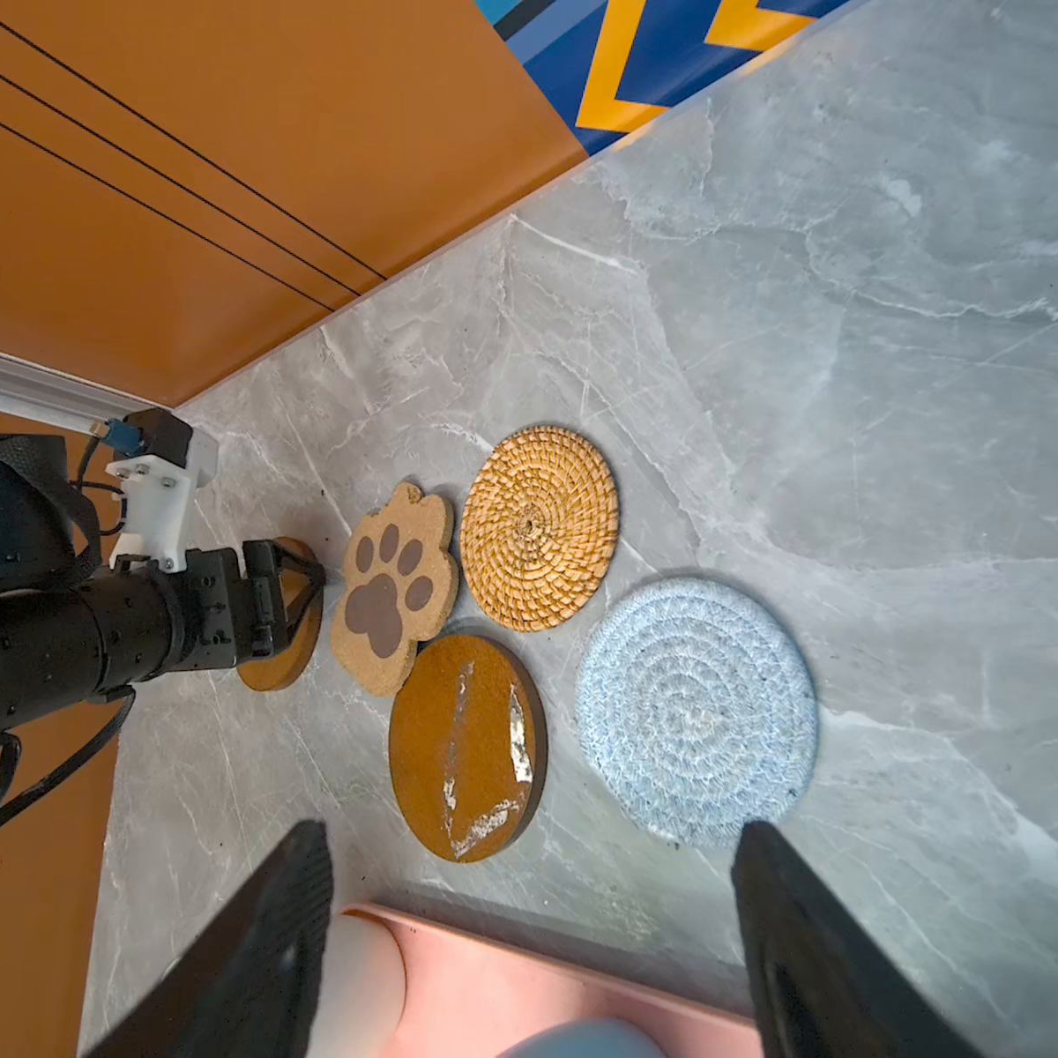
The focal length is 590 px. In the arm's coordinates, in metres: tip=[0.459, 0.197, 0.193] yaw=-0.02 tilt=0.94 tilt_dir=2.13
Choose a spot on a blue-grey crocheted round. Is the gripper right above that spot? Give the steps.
Blue-grey crocheted round: at (698, 714)
Where the gripper would land: (805, 756)
Offset right in the picture ≈ -0.041 m
Offset up in the picture ≈ 0.013 m
Picture right, in the arm's axes = (cos(yaw), sin(yaw)) = (cos(-0.02), sin(-0.02)) = (1.000, -0.020)
Picture up, in the arm's axes = (-sin(yaw), cos(yaw)) = (0.020, 1.000)
Move = offset right · picture right + offset up · picture up = -0.041 · (1.000, -0.020) + 0.013 · (0.020, 1.000) = (-0.041, 0.014) m
New position = tip + move = (0.459, 0.197) + (-0.041, 0.014) = (0.418, 0.211) m
Distance to move = √((-0.041)² + 0.014²) = 0.043 m
Lined up (within 0.02 m)? 0.043 ≥ 0.02, so no
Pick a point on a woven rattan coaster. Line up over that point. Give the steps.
Woven rattan coaster: at (540, 523)
Where the gripper would land: (805, 756)
Offset right in the picture ≈ -0.124 m
Offset up in the picture ≈ 0.107 m
Picture right, in the arm's axes = (cos(yaw), sin(yaw)) = (cos(-0.02), sin(-0.02)) = (1.000, -0.020)
Picture up, in the arm's axes = (-sin(yaw), cos(yaw)) = (0.020, 1.000)
Move = offset right · picture right + offset up · picture up = -0.124 · (1.000, -0.020) + 0.107 · (0.020, 1.000) = (-0.122, 0.109) m
New position = tip + move = (0.459, 0.197) + (-0.122, 0.109) = (0.337, 0.306) m
Distance to move = √((-0.122)² + 0.109²) = 0.164 m
Already lined up (within 0.02 m)? 0.164 ≥ 0.02, so no
